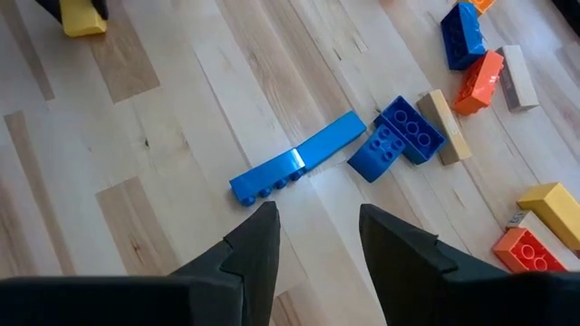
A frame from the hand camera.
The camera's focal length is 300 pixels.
From the tan block at (456, 152), is the gripper toward the right or left edge of the image?
left

to avoid bumping into the small yellow brick at (83, 23), should the gripper go left or right?
right

The blue block at (372, 161) is where the small yellow brick at (83, 23) has to end up. Which way does it move, left or right?
right

Moving the gripper 80 mm ahead, are its fingertips carried past the tan block at (456, 152)?
no

The tan block at (456, 152) doesn't move. Which direction in the frame, up or down, does the small yellow brick at (83, 23) have to travel to reach it?
down

Which direction in the image, down or up, should the blue block at (372, 161) be moved toward the small yellow brick at (83, 23)?
up

Is a 300 mm forward movement of the gripper going to overshoot the blue block at (372, 161) with the fingertips?
yes

